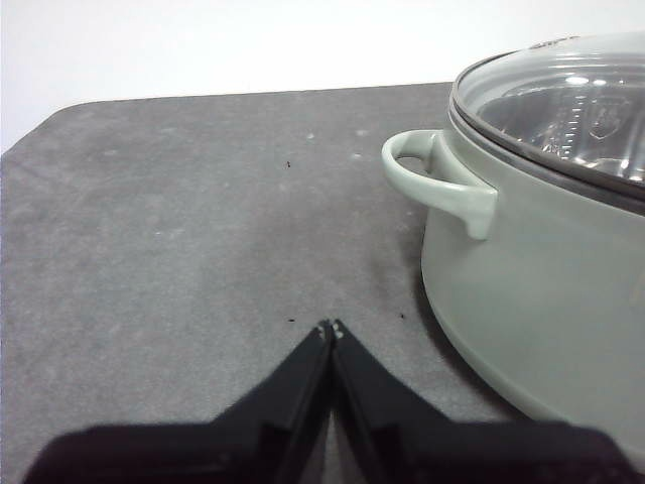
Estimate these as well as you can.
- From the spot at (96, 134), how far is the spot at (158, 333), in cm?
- around 41.0cm
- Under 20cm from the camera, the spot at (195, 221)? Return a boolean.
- false
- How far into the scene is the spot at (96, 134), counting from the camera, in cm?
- around 59.8cm
